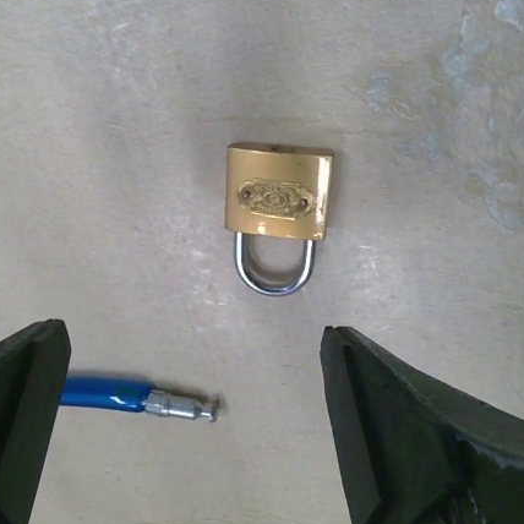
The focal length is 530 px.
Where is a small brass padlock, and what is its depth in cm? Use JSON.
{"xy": [279, 175], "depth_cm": 18.1}
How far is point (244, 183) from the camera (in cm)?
18.5
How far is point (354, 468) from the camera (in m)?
0.115
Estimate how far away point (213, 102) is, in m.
0.187
